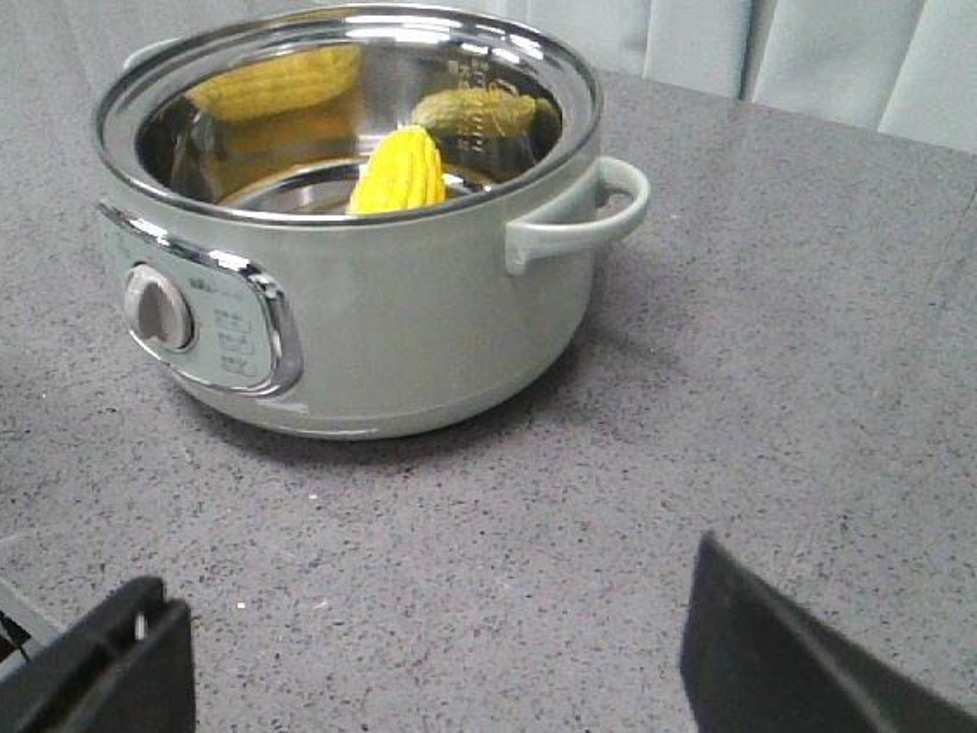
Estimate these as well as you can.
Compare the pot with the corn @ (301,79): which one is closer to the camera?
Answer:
pot
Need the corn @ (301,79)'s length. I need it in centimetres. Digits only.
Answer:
9.8
